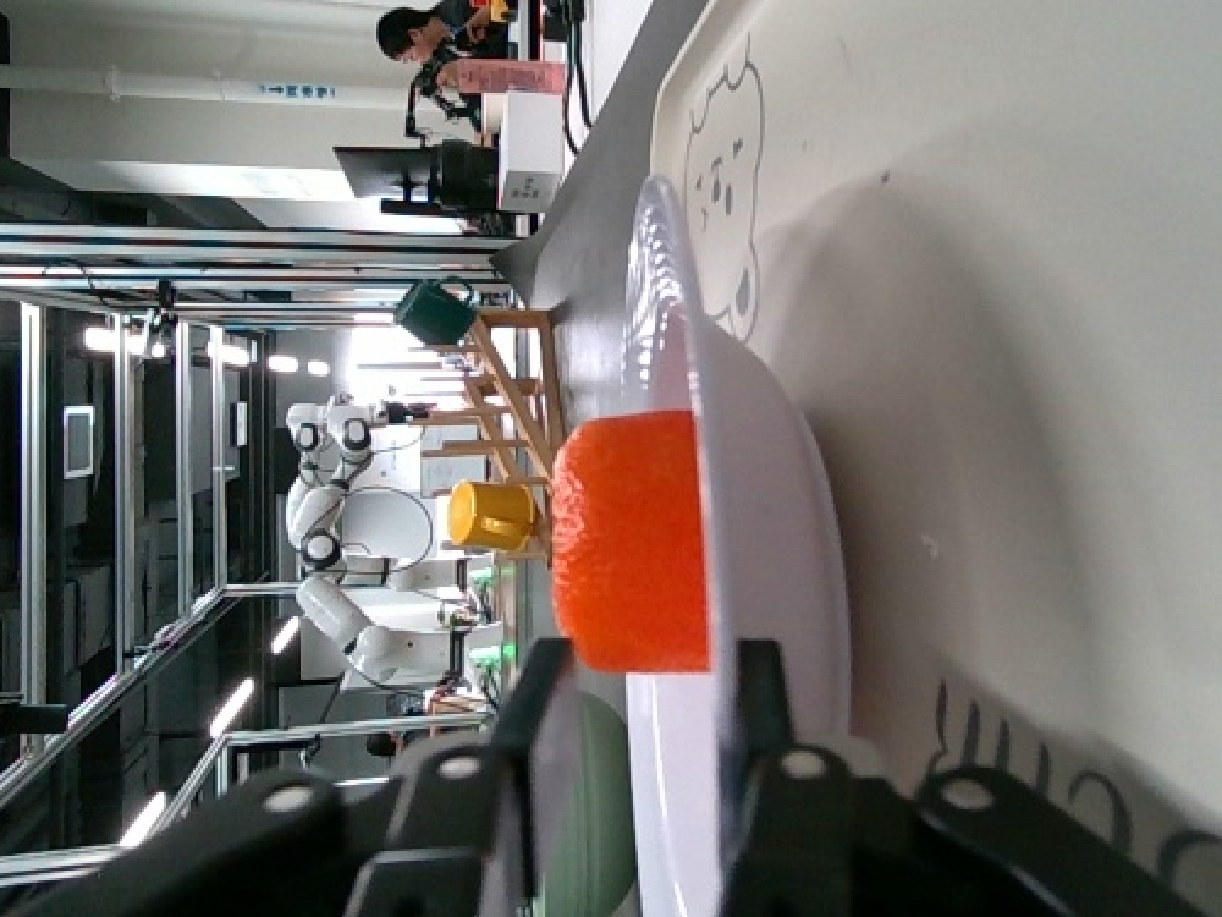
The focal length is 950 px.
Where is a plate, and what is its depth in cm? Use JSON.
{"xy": [771, 529], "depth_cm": 17.1}
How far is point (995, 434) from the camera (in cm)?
15.9
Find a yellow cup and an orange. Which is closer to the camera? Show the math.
Yellow cup: at (494, 517), depth ≈ 95.8 cm
Orange: at (629, 585), depth ≈ 20.0 cm
Comparison: 20.0 < 95.8
Answer: orange
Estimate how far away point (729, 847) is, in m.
0.116
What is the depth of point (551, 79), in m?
1.083
